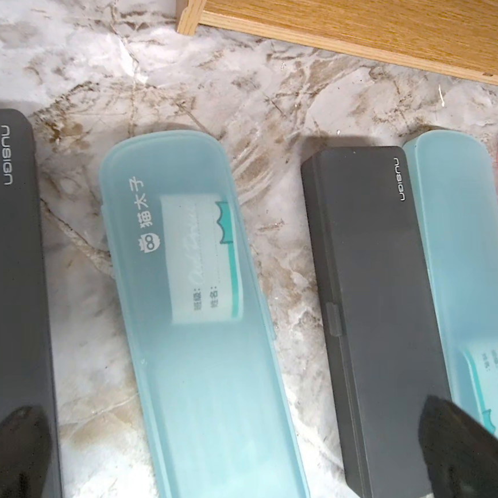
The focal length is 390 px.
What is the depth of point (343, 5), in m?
0.270
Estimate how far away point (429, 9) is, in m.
0.298
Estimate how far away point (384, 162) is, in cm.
25.1
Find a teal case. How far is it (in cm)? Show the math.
Position in the image: (228, 466)
Edges: (131, 353), (271, 323)
Apparent size = √((271 - 131)² + (353 - 323)²) = 143 px
Real size ≈ 7.6 cm
Depth = focal length × real size / apparent size = 390 × 7.6 / 143 = 20.7 cm
